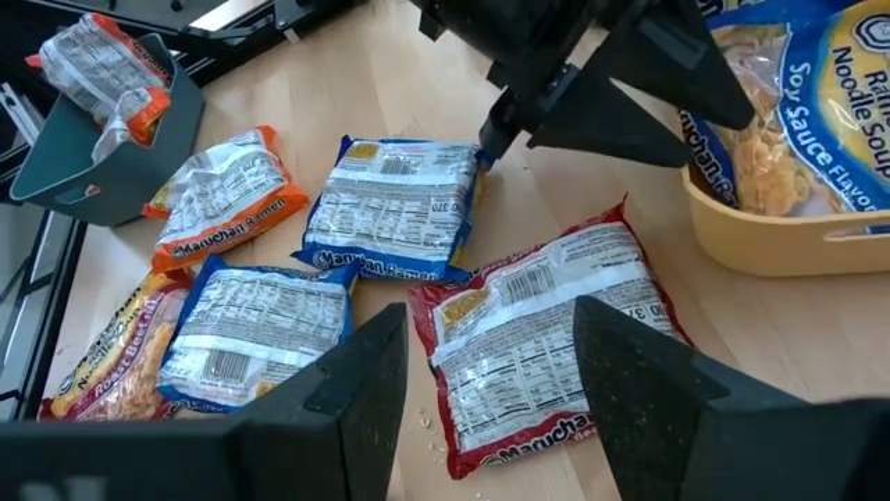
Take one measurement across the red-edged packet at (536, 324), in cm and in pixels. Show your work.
True size ≈ 10.4 cm
Edges: (508, 257), (583, 437)
Size in pixels = sqrt((583 - 508)^2 + (437 - 257)^2) = 195 px
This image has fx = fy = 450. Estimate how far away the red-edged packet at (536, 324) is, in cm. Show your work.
Distance from the camera = focal length * true size / size in pixels = 450 * 10.4 / 195 = 24.0 cm
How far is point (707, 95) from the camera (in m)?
0.191
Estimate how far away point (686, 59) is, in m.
0.183
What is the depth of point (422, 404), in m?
0.274
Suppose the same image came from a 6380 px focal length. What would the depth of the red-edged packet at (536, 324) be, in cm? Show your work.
Distance from the camera = focal length * true size / size in pixels = 6380 * 10.4 / 195 = 340.3 cm
